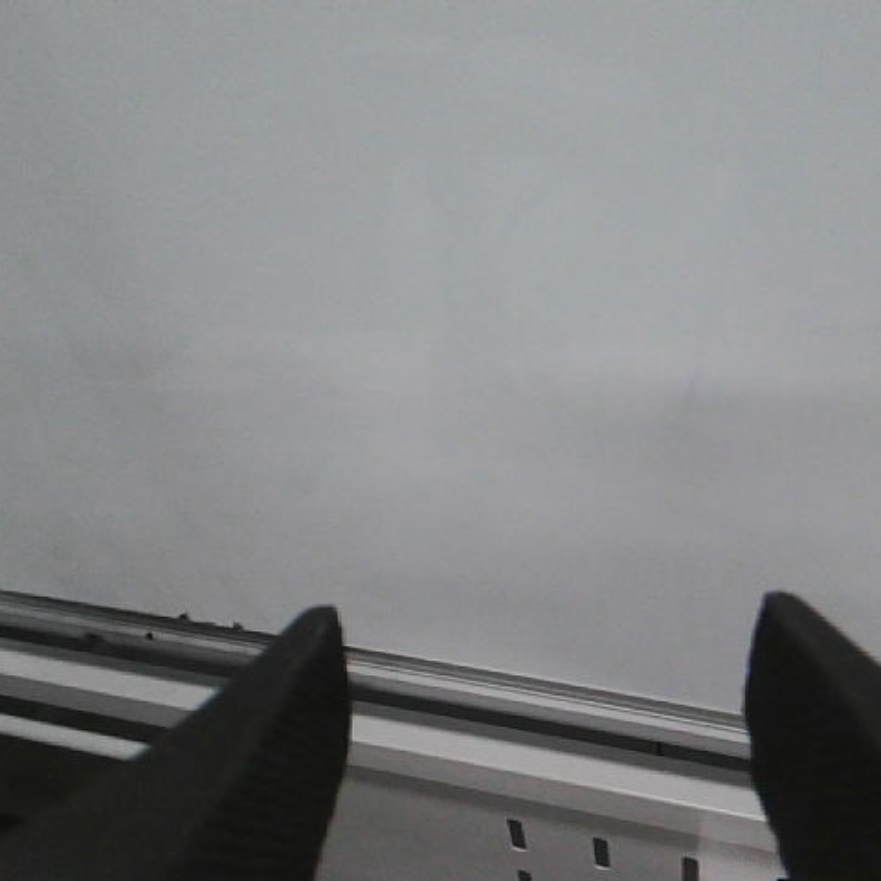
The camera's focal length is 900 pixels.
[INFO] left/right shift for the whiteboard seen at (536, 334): left by 0.3 cm
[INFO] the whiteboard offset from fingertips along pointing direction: 15.2 cm
